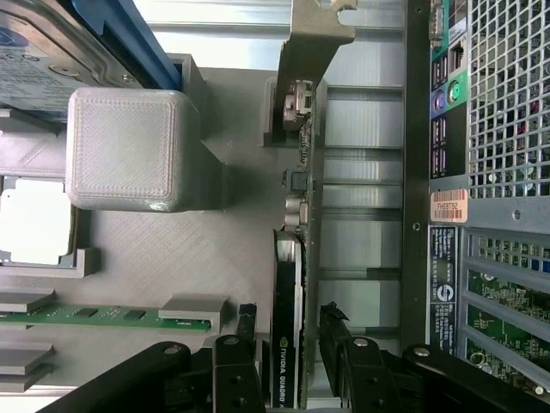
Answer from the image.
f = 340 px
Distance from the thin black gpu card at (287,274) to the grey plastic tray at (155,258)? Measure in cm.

About 11.2 centimetres.

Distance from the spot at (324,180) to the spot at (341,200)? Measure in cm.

About 1.8 centimetres.

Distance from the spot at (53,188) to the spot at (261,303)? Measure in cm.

About 14.5 centimetres.

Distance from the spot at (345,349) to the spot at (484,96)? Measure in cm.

About 13.4 centimetres.

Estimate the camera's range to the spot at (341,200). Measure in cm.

About 22.5 centimetres.

